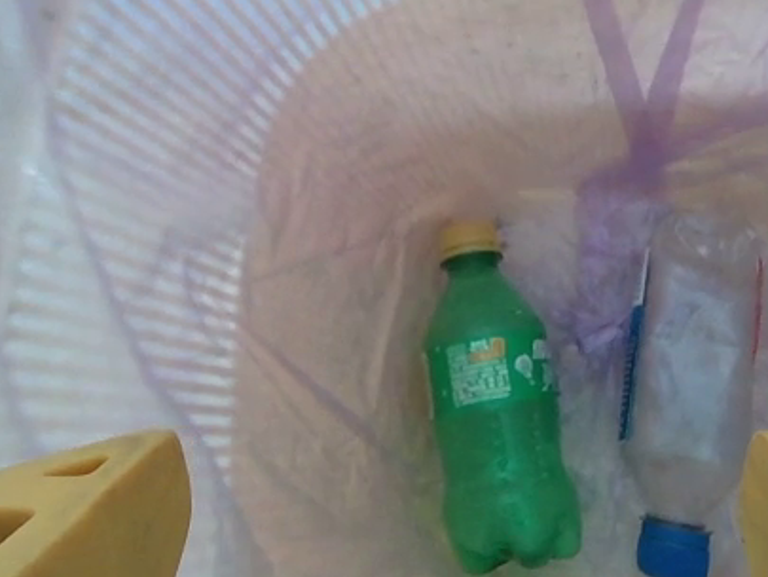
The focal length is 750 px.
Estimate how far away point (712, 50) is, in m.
0.277
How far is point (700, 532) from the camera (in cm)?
32.0
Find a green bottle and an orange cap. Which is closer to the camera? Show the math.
Green bottle: pixel (511, 496), depth ≈ 32.3 cm
Orange cap: pixel (465, 238), depth ≈ 38.3 cm
Compare the depths: 32.3 < 38.3
Answer: green bottle
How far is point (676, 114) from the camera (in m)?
0.321
